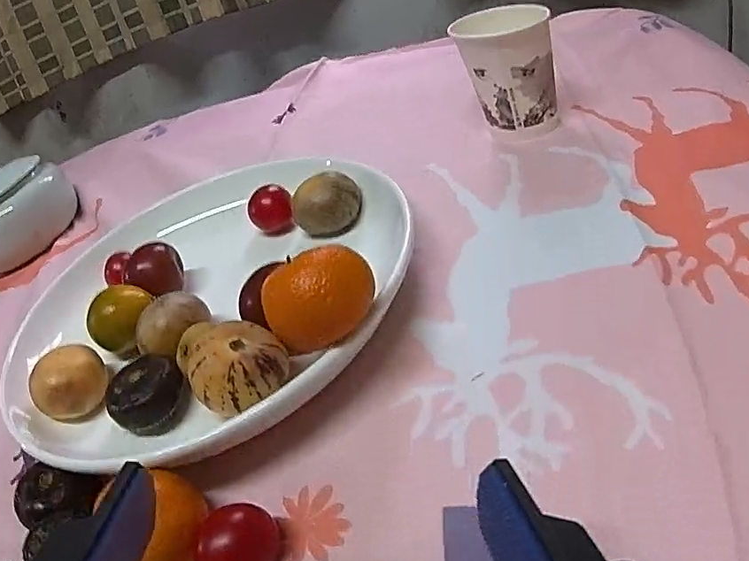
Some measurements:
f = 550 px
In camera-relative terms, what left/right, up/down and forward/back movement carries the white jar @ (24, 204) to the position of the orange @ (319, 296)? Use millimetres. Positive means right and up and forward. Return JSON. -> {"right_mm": 295, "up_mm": -113, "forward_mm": -278}
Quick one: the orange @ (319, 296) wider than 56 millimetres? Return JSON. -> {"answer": false}
